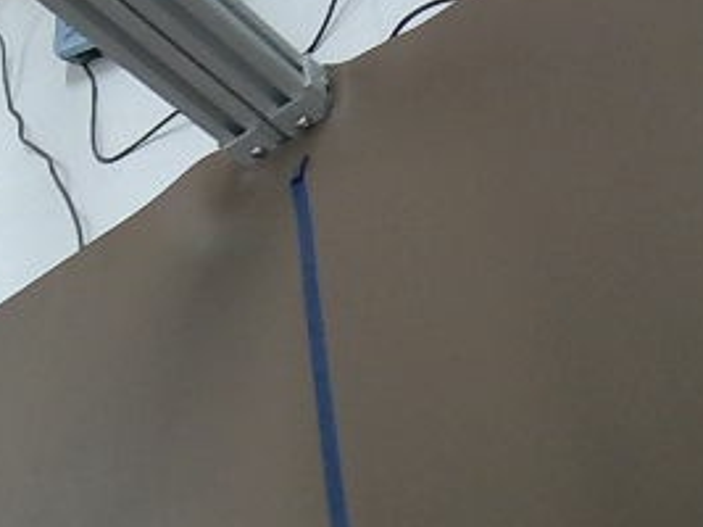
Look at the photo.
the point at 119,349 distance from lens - 28.4 inches
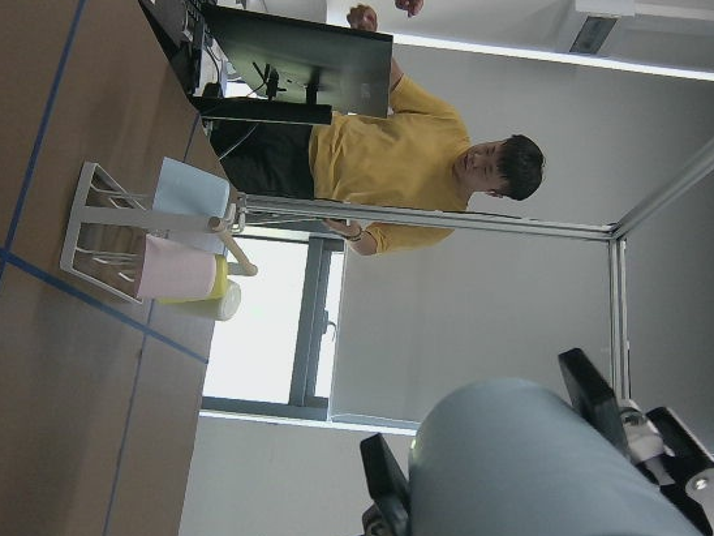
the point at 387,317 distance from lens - 103.6 inches
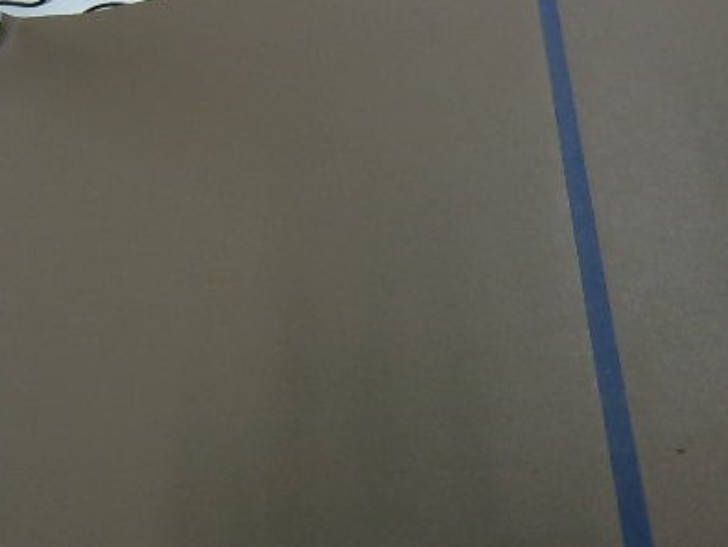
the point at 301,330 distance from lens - 15.8 inches
